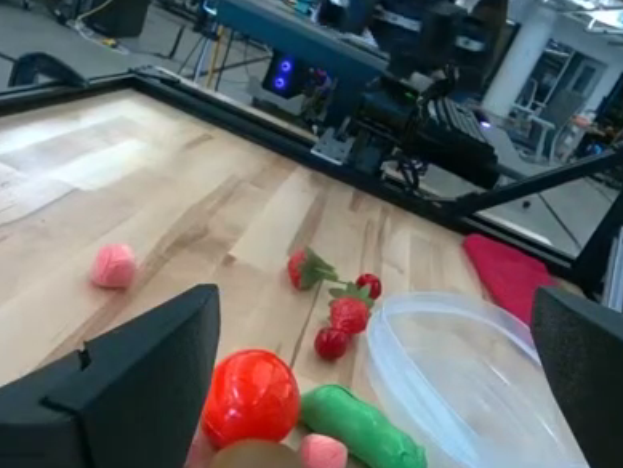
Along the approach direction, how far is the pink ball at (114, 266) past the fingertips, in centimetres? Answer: Approx. 25.2 centimetres.
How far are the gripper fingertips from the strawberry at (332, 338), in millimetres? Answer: 315 millimetres away.
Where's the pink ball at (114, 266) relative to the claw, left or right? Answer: Left.
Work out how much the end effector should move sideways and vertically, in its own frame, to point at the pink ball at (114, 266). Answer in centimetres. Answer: To center the pink ball at (114, 266) on the tool axis, the gripper moves 17.2 centimetres left and 11.1 centimetres down.
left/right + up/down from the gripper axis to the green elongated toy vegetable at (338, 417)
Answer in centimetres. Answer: Shift 0.6 centimetres left and 17.8 centimetres down.
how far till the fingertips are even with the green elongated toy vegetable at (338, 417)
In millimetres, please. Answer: Close to 171 millimetres.
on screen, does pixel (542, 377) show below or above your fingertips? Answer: Pixel (542, 377) appears below the fingertips in the shot.
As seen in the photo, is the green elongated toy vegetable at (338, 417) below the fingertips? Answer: Yes.
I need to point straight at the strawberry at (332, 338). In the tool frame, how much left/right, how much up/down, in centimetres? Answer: It's 1.0 centimetres left and 17.7 centimetres down in the gripper's frame.
